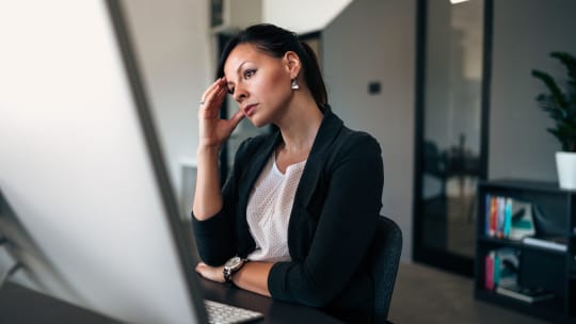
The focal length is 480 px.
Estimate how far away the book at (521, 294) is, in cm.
285.9
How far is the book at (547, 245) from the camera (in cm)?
272.7
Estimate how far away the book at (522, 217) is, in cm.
294.9
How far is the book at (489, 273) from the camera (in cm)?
305.7
